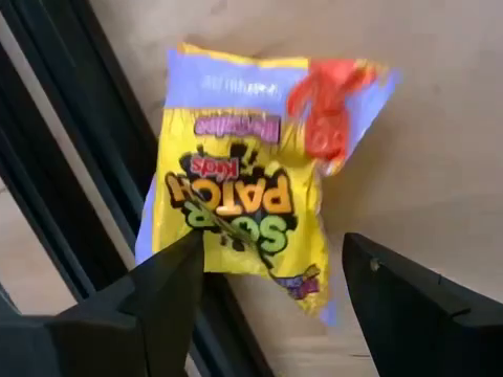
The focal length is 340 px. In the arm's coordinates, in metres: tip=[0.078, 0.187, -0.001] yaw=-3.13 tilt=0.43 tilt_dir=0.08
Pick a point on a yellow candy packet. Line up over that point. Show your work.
Yellow candy packet: at (255, 189)
Where the gripper would land: (277, 250)
Offset right in the picture ≈ -0.002 m
Offset up in the picture ≈ 0.026 m
Picture right, in the arm's axes = (cos(yaw), sin(yaw)) = (cos(-3.13), sin(-3.13)) = (-1.000, -0.012)
Picture up, in the arm's axes = (-sin(yaw), cos(yaw)) = (0.012, -1.000)
Move = offset right × picture right + offset up × picture up = -0.002 × (-1.000, -0.012) + 0.026 × (0.012, -1.000) = (0.002, -0.026) m
Goal = tip + move = (0.078, 0.187) + (0.002, -0.026) = (0.080, 0.161) m
Length of the move = √(0.002² + (-0.026)²) = 0.026 m
Lined up before moving (within 0.02 m)? 0.026 ≥ 0.02, so no
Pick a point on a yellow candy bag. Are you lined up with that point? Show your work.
Yellow candy bag: at (334, 94)
Where the gripper would land: (277, 250)
Offset right in the picture ≈ 0.015 m
Offset up in the picture ≈ 0.050 m
Picture right, in the arm's axes = (cos(yaw), sin(yaw)) = (cos(-3.13), sin(-3.13)) = (-1.000, -0.012)
Picture up, in the arm's axes = (-sin(yaw), cos(yaw)) = (0.012, -1.000)
Move = offset right × picture right + offset up × picture up = 0.015 × (-1.000, -0.012) + 0.050 × (0.012, -1.000) = (-0.014, -0.050) m
Goal = tip + move = (0.078, 0.187) + (-0.014, -0.050) = (0.064, 0.137) m
Length of the move = √((-0.014)² + (-0.050)²) = 0.052 m
Lined up (within 0.02 m)? 0.052 ≥ 0.02, so no
